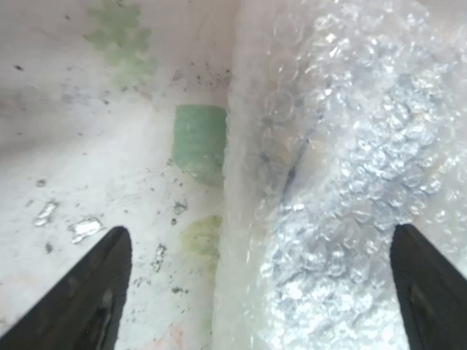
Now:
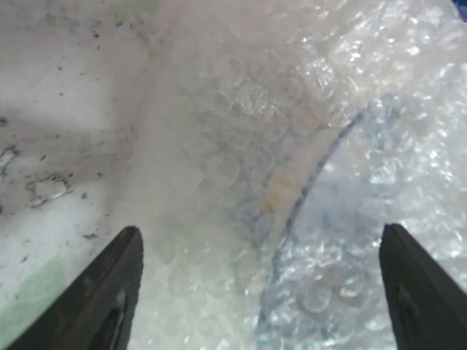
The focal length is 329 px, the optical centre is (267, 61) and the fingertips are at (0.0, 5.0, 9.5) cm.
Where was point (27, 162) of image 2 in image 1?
[66, 210]
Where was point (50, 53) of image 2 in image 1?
[71, 124]
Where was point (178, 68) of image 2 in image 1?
[182, 114]
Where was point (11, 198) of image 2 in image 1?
[58, 238]
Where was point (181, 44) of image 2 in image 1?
[183, 94]
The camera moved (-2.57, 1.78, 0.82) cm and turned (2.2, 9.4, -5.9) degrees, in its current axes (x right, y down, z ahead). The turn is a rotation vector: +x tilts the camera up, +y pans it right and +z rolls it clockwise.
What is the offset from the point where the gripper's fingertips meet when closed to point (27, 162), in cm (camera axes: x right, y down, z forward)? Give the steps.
Same point in image 1: (66, 210)
Lens distortion: small
With the camera's turn undone = (66, 210) rotated by (-2.2, -9.4, 5.9) degrees = (-40, 219)
Shift in x = -40 - 27 = -67 px
Pixels from centre = -40 - 267 = -307 px
Depth = (focal length * move right - pixels from centre * move ahead) / shift = (329 * (-2.57) - (-307) * 0.82) / (-67) = (-845.53 - (-251.74)) / (-67) = -593.79 / (-67) = 8.9 cm
Right of the camera = (x - centre x) * depth / focal length = (27 - 267) * 8.9 / 329 = -6.5 cm
Down from the camera = (y - centre y) * depth / focal length = (162 - 61) * 8.9 / 329 = 2.7 cm
Offset = (right, down, depth) - fingertips = (-6.5, 2.7, 8.9) - (0.0, 5.0, 9.5) = (-6.5, -2.3, -0.6) cm
Between the fingers? no
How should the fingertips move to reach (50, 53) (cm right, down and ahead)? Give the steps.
Same point in image 1: (71, 124)
Lens distortion: small
With the camera's turn undone = (71, 124) rotated by (-2.2, -9.4, 5.9) degrees = (-20, 120)
Shift in x = -20 - 50 = -70 px
Pixels from centre = -20 - 267 = -287 px
Depth = (focal length * move right - pixels from centre * move ahead) / shift = (329 * (-2.57) - (-287) * 0.82) / (-70) = (-845.53 - (-235.34)) / (-70) = -610.19 / (-70) = 8.7 cm
Right of the camera = (x - centre x) * depth / focal length = (50 - 267) * 8.7 / 329 = -5.7 cm
Down from the camera = (y - centre y) * depth / focal length = (53 - 61) * 8.7 / 329 = -0.2 cm
Offset = (right, down, depth) - fingertips = (-5.7, -0.2, 8.7) - (0.0, 5.0, 9.5) = (-5.7, -5.2, -0.8) cm
Between the fingers? no
